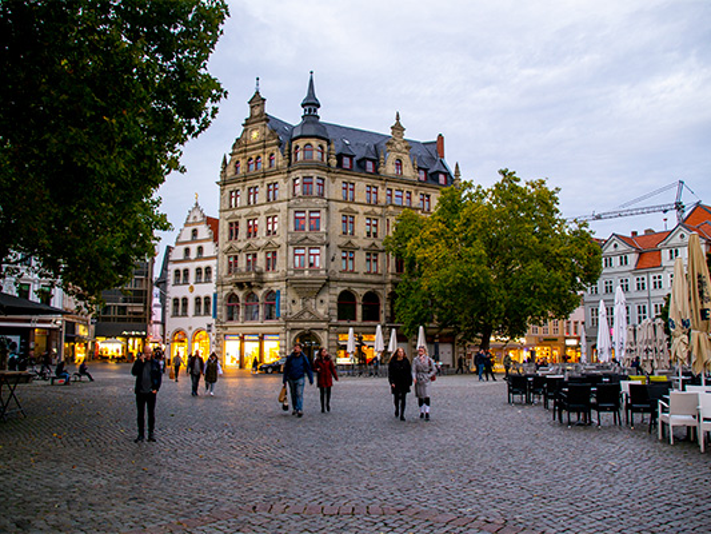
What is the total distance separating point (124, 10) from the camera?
570 inches

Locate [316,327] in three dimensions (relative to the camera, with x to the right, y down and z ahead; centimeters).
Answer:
(-325, 511, 5247)

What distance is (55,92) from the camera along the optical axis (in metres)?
10.6

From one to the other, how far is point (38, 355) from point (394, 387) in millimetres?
50632

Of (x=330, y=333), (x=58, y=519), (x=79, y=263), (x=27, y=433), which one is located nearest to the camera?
(x=58, y=519)

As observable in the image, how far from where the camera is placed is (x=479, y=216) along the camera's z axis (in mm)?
44459

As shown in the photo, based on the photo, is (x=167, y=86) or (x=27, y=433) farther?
(x=167, y=86)

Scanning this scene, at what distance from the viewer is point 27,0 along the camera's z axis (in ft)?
34.3

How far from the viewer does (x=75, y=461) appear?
9.66 meters

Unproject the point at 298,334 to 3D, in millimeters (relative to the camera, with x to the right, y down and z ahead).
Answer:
(-4844, 5695, 52724)

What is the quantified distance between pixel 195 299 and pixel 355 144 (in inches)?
901

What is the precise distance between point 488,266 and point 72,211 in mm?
36161

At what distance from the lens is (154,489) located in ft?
26.0

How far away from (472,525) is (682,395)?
6988mm

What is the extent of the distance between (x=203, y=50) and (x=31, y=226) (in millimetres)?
6302

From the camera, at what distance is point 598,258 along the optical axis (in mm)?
47604

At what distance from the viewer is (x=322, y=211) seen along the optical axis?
176ft

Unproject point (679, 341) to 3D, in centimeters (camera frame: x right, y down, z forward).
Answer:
(870, 199, 1672)

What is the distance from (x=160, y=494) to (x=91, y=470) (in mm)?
1934

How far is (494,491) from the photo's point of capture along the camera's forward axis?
7.80 meters

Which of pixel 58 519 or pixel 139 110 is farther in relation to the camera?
pixel 139 110

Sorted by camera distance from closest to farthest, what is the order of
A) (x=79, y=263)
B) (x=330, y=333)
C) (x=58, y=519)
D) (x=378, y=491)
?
(x=58, y=519) → (x=378, y=491) → (x=79, y=263) → (x=330, y=333)

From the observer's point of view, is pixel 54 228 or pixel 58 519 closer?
pixel 58 519
